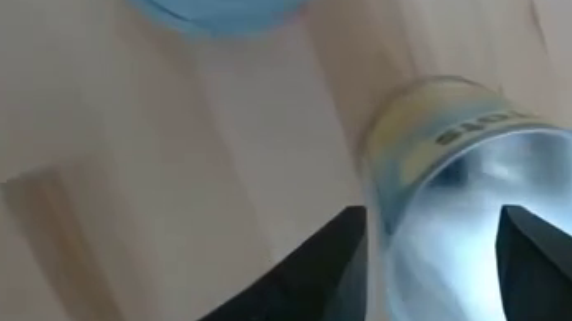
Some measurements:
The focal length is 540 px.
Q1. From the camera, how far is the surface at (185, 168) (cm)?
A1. 21.6

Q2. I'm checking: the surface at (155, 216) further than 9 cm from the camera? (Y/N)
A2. Y.

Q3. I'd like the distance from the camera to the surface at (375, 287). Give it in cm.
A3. 22.2

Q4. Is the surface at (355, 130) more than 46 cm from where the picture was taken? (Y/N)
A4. N.

